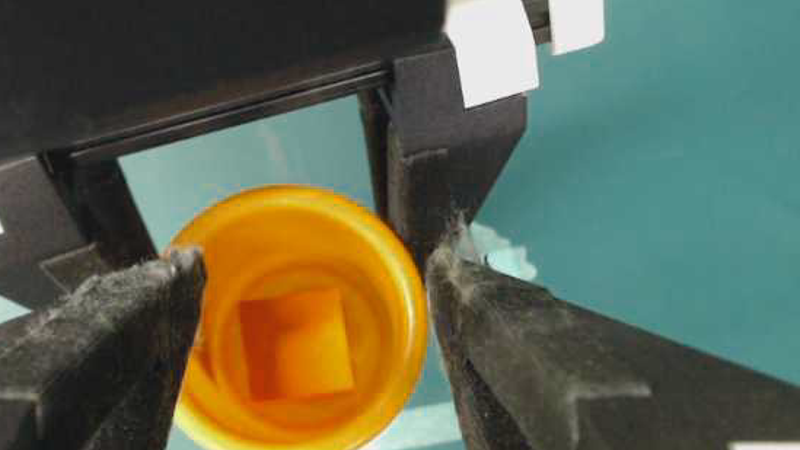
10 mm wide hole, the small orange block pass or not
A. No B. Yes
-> A
